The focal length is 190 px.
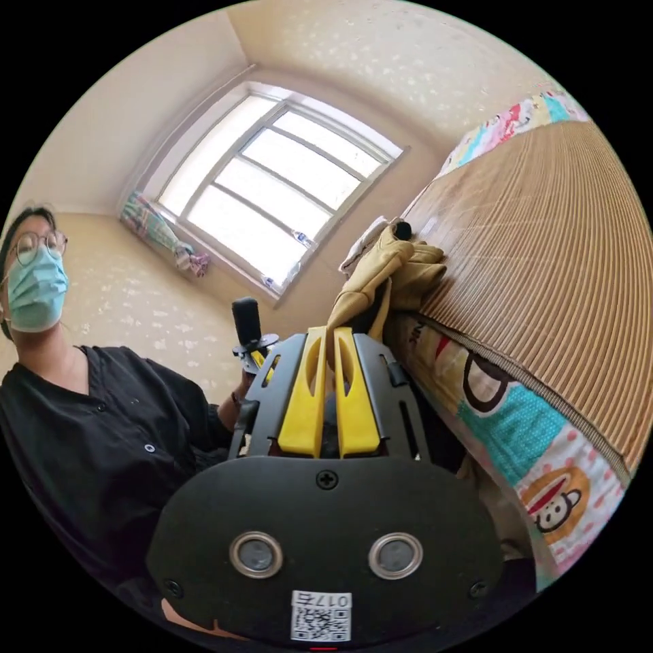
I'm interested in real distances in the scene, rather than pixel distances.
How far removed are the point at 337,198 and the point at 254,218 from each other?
886 millimetres

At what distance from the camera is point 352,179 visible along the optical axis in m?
1.602

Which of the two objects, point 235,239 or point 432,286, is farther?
point 235,239

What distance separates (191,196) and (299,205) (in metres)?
1.419

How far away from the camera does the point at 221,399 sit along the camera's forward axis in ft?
3.290

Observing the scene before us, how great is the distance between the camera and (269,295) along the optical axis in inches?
72.29

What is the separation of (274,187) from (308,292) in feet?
3.981

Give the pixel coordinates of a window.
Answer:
(272, 190)

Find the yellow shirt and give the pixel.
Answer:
(388, 272)

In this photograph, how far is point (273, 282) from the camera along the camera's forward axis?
183.8cm

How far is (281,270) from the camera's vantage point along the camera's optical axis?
6.130ft

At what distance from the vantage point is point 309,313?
1.897 meters

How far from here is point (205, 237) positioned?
1.731 m

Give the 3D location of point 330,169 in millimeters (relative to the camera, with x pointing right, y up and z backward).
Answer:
(42, 1729, -1566)

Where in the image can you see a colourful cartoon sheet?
[537,449]

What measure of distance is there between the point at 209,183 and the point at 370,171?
184.5cm

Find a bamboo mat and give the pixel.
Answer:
(544, 272)

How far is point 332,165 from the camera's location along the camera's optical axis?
1.549m

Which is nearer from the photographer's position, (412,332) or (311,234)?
(412,332)

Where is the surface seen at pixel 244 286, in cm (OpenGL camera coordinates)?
(-84.0, 49.8, -183.0)

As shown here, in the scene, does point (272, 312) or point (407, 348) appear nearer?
point (407, 348)
